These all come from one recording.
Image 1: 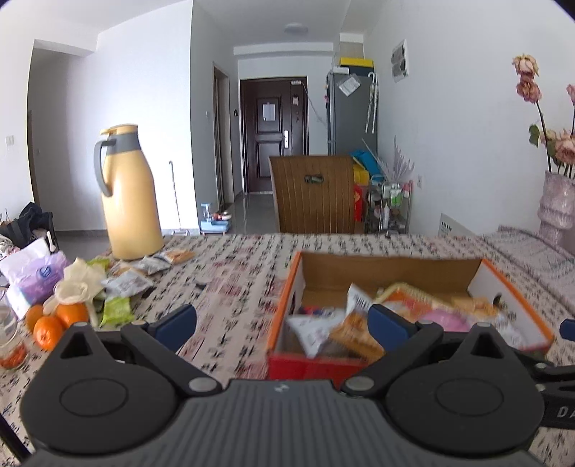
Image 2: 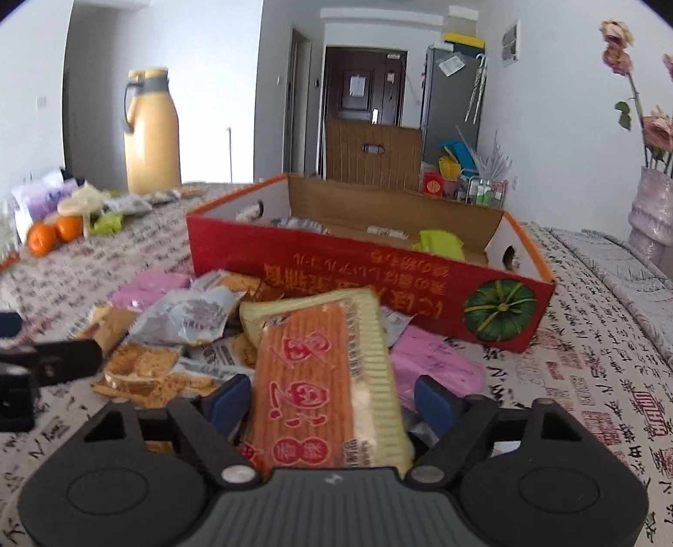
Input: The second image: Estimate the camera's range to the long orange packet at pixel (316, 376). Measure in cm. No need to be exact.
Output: 16 centimetres
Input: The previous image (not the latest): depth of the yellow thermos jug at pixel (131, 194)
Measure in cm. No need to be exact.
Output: 51 centimetres
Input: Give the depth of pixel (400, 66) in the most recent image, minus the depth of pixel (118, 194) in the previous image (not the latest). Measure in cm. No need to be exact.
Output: 331 centimetres
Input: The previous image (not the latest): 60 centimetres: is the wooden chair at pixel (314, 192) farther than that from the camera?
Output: Yep
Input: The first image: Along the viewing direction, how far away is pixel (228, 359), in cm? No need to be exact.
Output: 29 centimetres
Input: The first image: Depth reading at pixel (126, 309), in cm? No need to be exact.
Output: 35 centimetres
